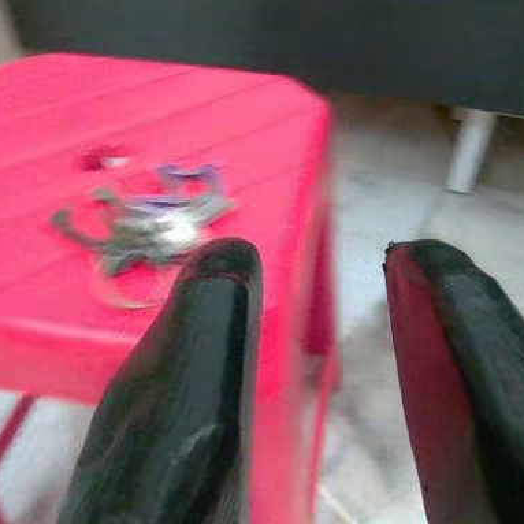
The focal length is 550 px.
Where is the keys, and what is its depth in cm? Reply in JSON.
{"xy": [145, 225], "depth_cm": 28.2}
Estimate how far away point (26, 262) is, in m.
0.277
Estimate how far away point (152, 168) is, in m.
0.332
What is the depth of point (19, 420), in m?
0.537
